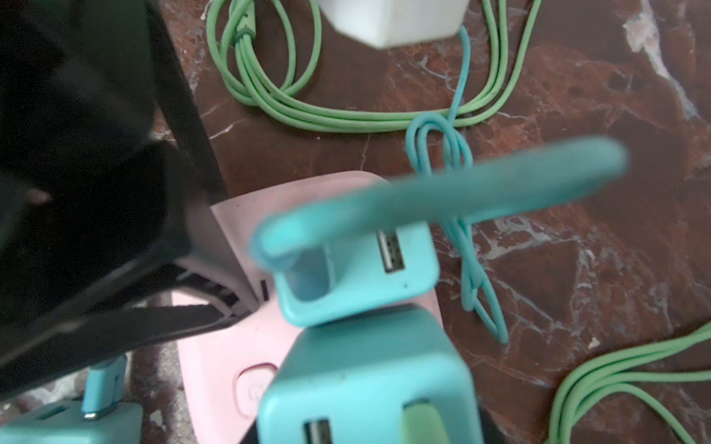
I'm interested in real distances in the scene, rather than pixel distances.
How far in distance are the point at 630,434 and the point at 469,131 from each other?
0.16 meters

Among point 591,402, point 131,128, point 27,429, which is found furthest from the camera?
point 591,402

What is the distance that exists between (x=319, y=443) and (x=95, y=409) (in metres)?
0.12

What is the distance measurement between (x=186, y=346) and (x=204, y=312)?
26mm

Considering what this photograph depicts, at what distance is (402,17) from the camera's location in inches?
2.38

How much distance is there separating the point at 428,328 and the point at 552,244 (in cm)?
11.8

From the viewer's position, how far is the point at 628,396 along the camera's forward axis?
14.8 centimetres

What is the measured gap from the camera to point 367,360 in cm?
6.2

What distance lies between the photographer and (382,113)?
0.15 meters

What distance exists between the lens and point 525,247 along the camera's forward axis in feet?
0.51

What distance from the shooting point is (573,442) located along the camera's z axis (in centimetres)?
14.5

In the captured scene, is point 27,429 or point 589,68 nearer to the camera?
point 27,429

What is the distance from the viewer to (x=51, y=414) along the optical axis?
0.443 feet

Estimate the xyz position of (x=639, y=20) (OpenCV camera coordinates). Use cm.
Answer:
(16.7, -11.1, 16.9)

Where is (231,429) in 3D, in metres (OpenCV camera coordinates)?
(-0.044, 0.069, 0.117)

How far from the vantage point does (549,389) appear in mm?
148

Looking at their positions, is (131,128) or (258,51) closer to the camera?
(131,128)

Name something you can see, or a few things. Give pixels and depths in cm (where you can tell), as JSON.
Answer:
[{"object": "teal plug", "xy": [369, 387], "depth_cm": 5.8}, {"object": "blurred teal cable", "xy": [464, 182]}]
